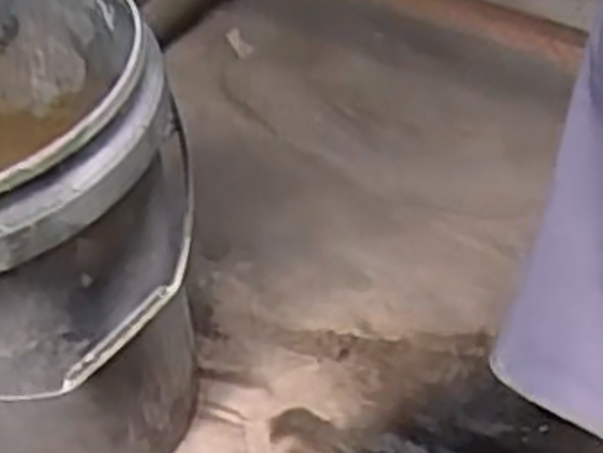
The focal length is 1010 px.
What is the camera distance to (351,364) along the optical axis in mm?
922

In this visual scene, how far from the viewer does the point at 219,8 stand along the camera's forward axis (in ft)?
4.565

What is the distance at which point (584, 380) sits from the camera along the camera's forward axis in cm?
59.5

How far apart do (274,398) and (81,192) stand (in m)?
0.353

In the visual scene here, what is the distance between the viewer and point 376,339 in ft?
3.117

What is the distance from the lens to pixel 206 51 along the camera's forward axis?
1.319 metres

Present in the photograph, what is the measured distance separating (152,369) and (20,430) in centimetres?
10.8

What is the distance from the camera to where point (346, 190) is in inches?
43.35

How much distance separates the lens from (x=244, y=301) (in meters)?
0.983

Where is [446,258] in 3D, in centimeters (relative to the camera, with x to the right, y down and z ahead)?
(14.6, 3.3, 100.9)

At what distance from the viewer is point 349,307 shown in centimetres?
97.9

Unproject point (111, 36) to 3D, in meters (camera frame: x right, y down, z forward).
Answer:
(-0.142, -0.142, 0.772)

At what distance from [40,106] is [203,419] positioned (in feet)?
1.001

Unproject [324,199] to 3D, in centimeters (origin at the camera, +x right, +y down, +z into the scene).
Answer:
(2.6, -2.8, 109.6)

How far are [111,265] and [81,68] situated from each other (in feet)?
0.699

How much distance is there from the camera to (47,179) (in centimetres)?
59.6
